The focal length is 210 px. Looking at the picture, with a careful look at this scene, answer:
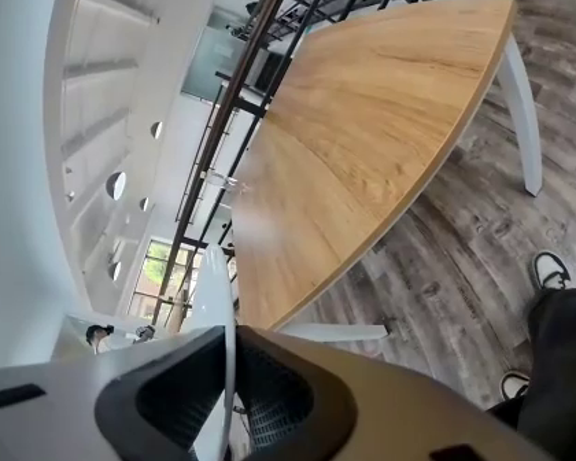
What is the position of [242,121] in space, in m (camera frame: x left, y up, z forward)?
(1.085, 2.860, 4.933)

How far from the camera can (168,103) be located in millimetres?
4234

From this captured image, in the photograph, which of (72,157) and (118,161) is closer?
(72,157)

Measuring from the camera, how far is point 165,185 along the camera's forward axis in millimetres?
5567

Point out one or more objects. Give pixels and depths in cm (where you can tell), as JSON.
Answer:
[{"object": "table", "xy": [383, 132], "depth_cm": 37.5}, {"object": "plate", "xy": [211, 294]}, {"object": "black railing", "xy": [273, 13]}]

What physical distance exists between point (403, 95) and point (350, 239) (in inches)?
11.40

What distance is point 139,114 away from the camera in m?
4.040

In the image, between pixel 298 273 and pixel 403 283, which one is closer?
pixel 298 273

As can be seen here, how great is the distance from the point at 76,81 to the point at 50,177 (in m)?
2.769

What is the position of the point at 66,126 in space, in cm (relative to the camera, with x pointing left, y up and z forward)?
(363.3, 185.4, 199.7)

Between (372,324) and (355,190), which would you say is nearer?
(355,190)

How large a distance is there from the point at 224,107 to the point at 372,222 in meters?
1.084

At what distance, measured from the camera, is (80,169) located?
2677 millimetres

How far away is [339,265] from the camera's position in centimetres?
39.2

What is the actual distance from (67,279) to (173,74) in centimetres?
509.3

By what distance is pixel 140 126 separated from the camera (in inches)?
166.84

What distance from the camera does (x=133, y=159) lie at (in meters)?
4.660

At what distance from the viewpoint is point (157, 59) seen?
3443mm
